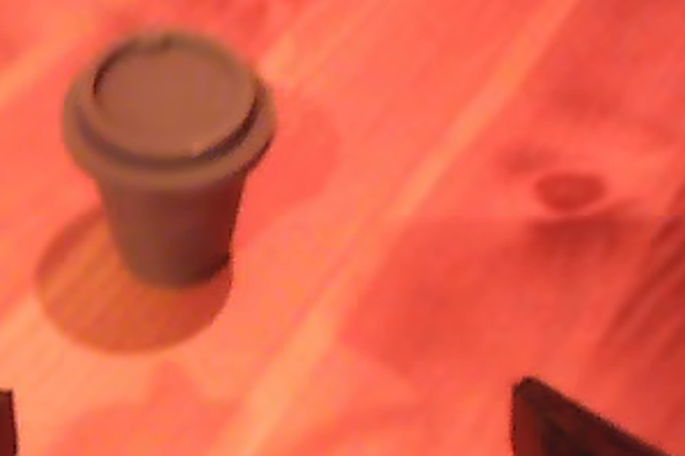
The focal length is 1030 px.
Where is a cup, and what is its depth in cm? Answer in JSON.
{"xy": [168, 115], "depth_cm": 17.0}
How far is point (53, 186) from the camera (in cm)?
21.3
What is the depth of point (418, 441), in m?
0.175
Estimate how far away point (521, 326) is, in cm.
19.1
